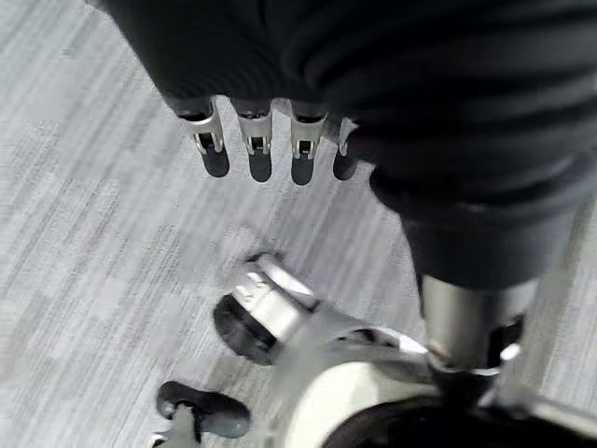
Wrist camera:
- the spot at (x=368, y=203) z distance from camera (millimeters): 658
- estimated depth of the spot at (x=182, y=352) (millimeters): 574
- sensor-to-spot at (x=576, y=371) distance (millimeters): 723
- the spot at (x=224, y=86) camera range (millimeters): 70
- the spot at (x=366, y=300) z distance from camera (millimeters): 641
- depth of the spot at (x=36, y=79) (millimeters): 564
